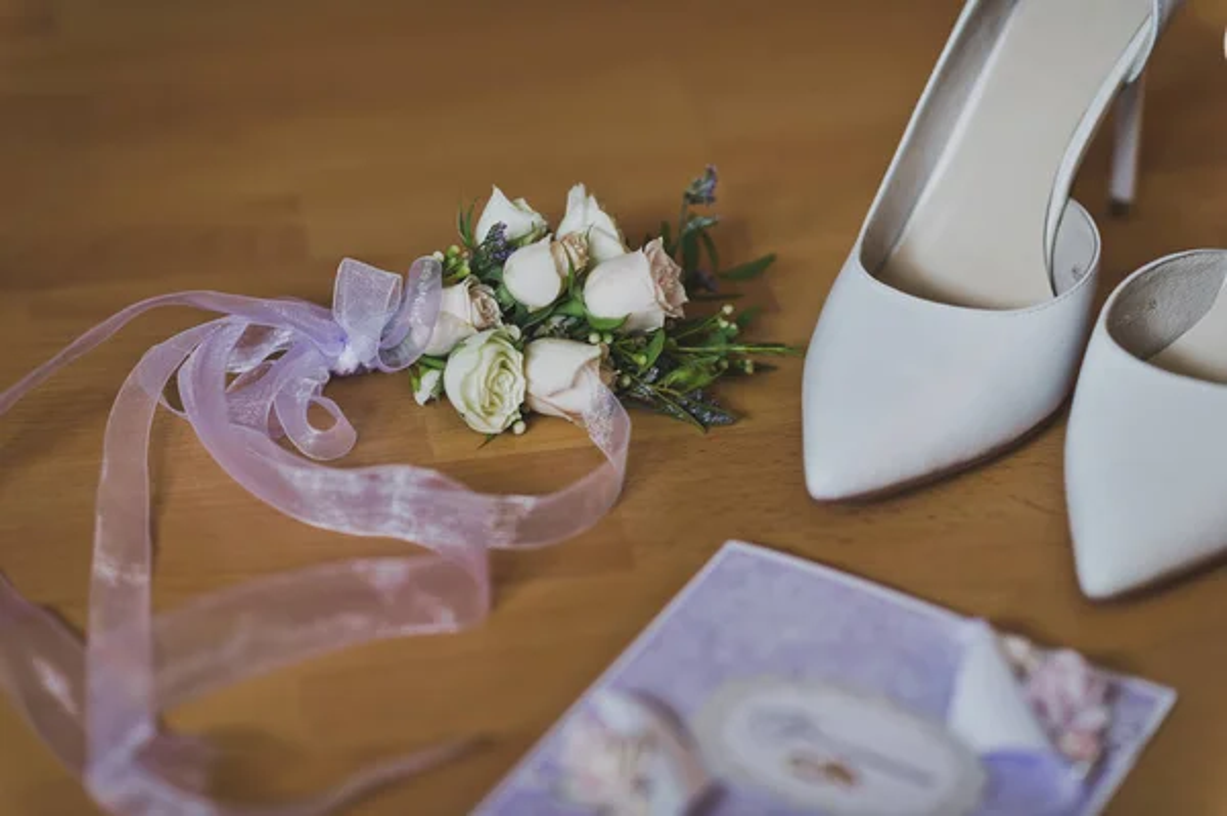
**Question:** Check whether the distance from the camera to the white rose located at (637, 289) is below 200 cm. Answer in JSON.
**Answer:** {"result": true}

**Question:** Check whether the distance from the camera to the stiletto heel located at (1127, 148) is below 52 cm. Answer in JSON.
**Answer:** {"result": false}

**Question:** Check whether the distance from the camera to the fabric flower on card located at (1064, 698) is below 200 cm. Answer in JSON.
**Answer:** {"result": true}

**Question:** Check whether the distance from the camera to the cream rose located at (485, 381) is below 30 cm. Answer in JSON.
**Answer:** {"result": false}

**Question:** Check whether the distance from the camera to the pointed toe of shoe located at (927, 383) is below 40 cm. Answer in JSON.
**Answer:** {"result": false}

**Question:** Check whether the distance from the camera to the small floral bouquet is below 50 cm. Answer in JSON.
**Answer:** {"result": false}

